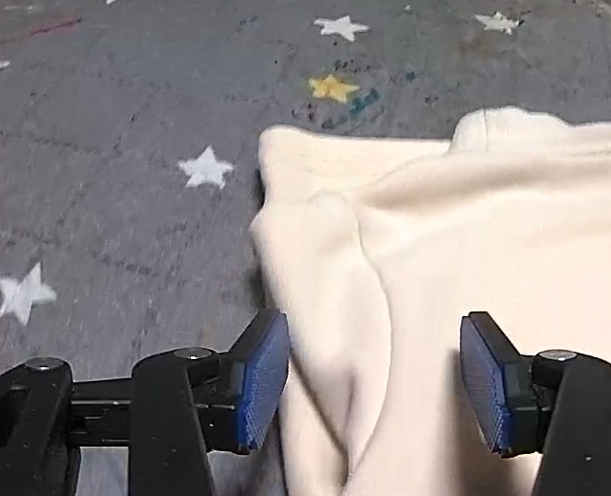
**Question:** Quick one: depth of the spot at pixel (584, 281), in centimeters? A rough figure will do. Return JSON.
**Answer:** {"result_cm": 19}

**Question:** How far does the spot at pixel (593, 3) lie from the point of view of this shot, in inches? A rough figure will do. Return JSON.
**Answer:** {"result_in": 15}

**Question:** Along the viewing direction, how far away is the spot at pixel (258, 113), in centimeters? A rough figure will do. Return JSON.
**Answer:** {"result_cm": 29}

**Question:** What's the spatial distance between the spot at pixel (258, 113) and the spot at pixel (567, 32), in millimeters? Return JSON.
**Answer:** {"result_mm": 183}

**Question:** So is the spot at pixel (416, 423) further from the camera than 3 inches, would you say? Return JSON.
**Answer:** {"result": true}

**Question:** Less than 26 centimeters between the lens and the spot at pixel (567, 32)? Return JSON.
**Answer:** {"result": false}

